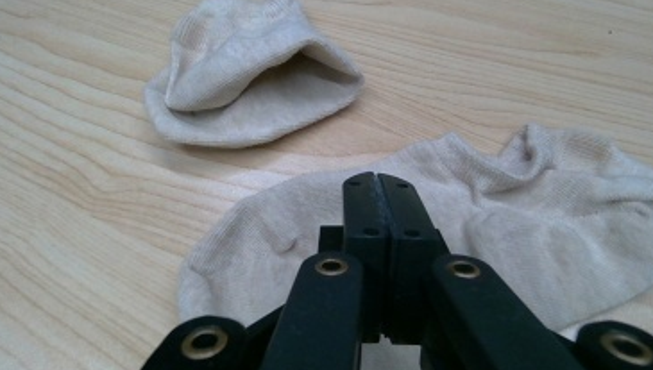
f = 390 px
camera-to-point at (59, 143) distance (cm): 17.4
nearer the camera, the bunched sock at (245, 81) or the point at (387, 11): bunched sock at (245, 81)
the bunched sock at (245, 81) → the point at (396, 172) length (cm): 7.1
viewer distance to the point at (390, 220) (cm): 8.3
farther one between the point at (31, 81) and the point at (244, 81): point at (31, 81)
the point at (396, 172) camera range (cm): 15.7
